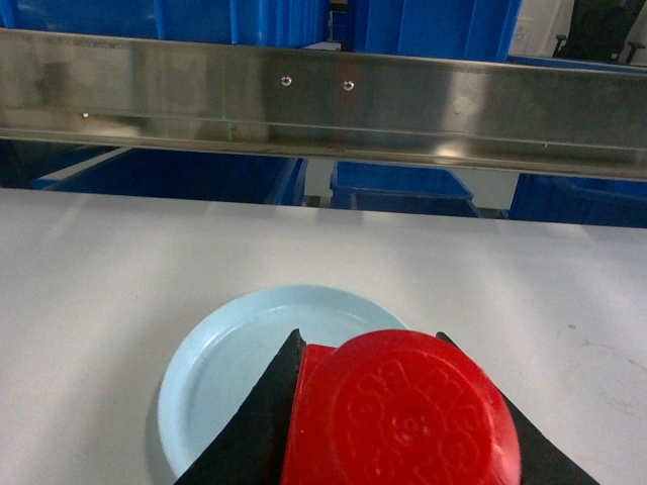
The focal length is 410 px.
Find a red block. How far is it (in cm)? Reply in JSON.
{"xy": [404, 414], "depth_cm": 6.2}
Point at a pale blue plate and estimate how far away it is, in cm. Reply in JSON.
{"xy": [223, 354], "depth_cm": 30.5}
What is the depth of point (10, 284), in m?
0.360
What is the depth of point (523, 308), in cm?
38.2
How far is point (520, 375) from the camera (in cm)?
32.0
